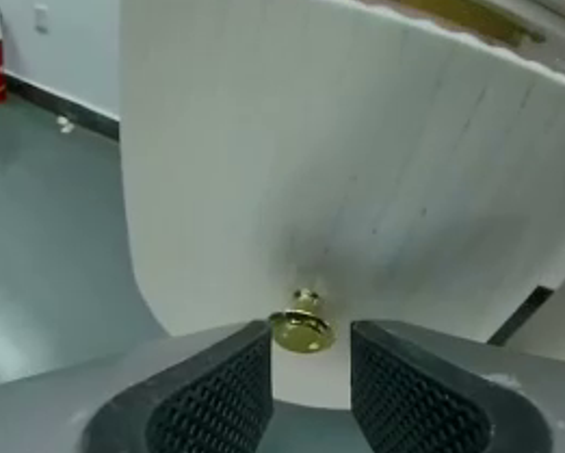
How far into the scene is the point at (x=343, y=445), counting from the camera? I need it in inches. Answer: 26.5 in or so.
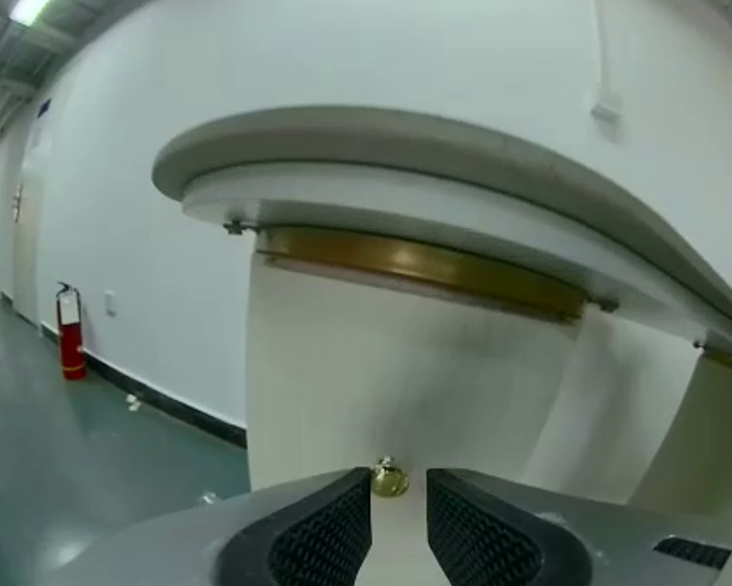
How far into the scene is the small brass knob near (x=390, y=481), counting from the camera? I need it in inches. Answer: 4.7 in or so.
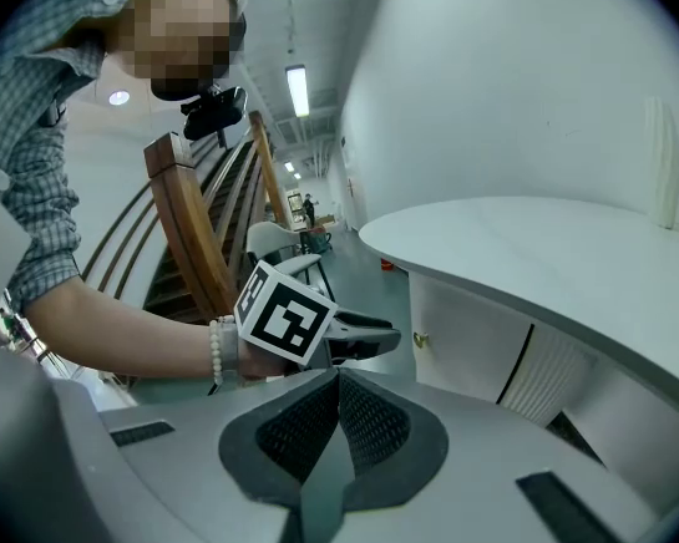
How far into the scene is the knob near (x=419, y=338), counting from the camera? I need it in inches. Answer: 11.1 in or so.
